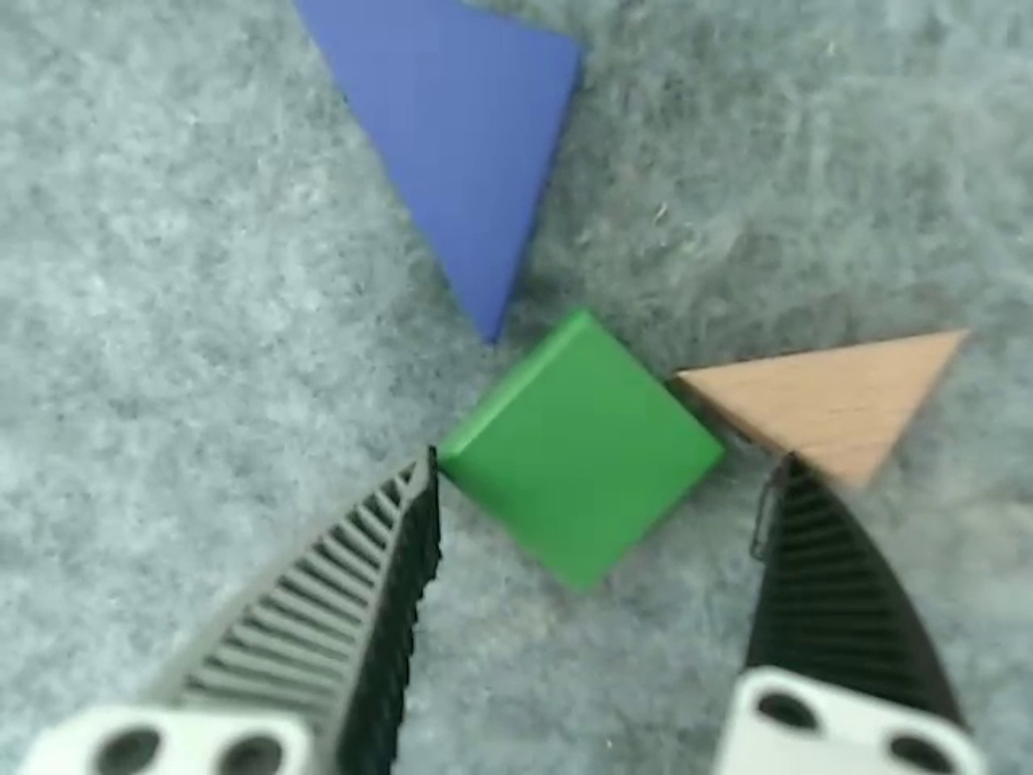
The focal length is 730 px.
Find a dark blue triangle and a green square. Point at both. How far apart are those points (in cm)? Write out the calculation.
Dark blue triangle: pixel (457, 89), depth ≈ 10.7 cm
Green square: pixel (578, 451), depth ≈ 11.9 cm
Offset in the image plane ≈ 5.7 cm
Depth offset = 11.9 - 10.7 = 1.2 cm
Distance = sqrt(offset in the image plane^2 + depth offset^2) = sqrt(5.7^2 + 1.2^2) = 5.8 cm
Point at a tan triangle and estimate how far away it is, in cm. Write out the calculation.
Position in the image: (836, 407)
Edge pixels: (821, 350), (840, 479)
Size in the image = sqrt((840 - 821)^2 + (479 - 350)^2) = 130 px
True size ≈ 2.1 cm
Depth = focal length * true size / size in the image = 730 * 2.1 / 130 = 11.8 cm
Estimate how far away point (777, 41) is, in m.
0.116
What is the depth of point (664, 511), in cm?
12.2
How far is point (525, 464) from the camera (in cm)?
11.9
